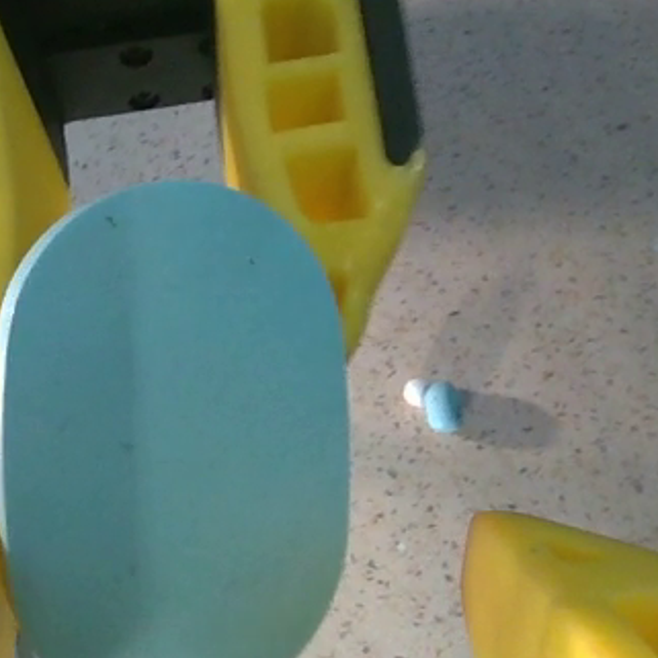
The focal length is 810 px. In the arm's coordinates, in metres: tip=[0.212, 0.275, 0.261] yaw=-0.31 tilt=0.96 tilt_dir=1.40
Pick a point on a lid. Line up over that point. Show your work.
Lid: pixel (171, 443)
Spot straight below the gripper: (242, 554)
Error right in the image ≈ -0.007 m
Error up in the image ≈ 0.011 m
Image right, in the arm's axes = (cos(yaw), sin(yaw)) = (cos(-0.31), sin(-0.31)) = (0.952, -0.305)
Image up, in the arm's axes = (-sin(yaw), cos(yaw)) = (0.305, 0.952)
Move = error right * image right + error up * image up = -0.007 * (0.952, -0.305) + 0.011 * (0.305, 0.952) = (-0.003, 0.013) m
Target = tip + move = (0.212, 0.275) + (-0.003, 0.013) = (0.209, 0.288) m
Length of the move = sqrt((-0.003)^2 + 0.013^2) = 0.013 m
Lined up before moving (within 0.02 m)? 0.013 < 0.02, so yes
